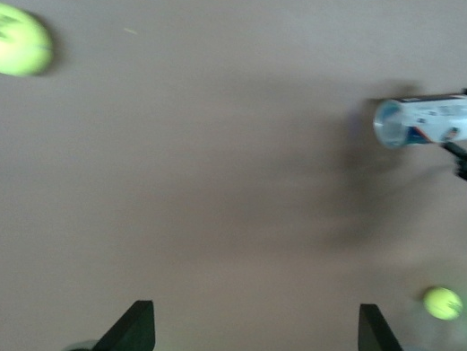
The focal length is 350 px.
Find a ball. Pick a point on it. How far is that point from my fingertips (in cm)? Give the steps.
Where the fingertips would meet: pixel (257, 323), depth ≈ 16.4 cm
Ball: pixel (20, 41), depth ≈ 34.5 cm
Ahead = object depth − fingertip depth = 34.5 − 16.4 = 18.1 cm
Right of the fingertips ≈ -24.9 cm
Down from the fingertips ≈ -21.2 cm
Total distance = √(ahead² + right² + down²) = √(18.1² + (-24.9)² + (-21.2)²) = 37.4 cm
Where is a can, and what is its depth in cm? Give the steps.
Position in the image: (440, 118)
Edges: (429, 96), (433, 142)
Size in pixels = √((433 − 429)² + (142 − 96)²) = 46 px
Real size ≈ 6.6 cm
Distance from the camera = focal length × real size / size in pixels = 350 × 6.6 / 46 = 50.2 cm
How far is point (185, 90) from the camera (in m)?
0.462
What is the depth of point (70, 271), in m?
0.500
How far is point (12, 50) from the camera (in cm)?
34.4
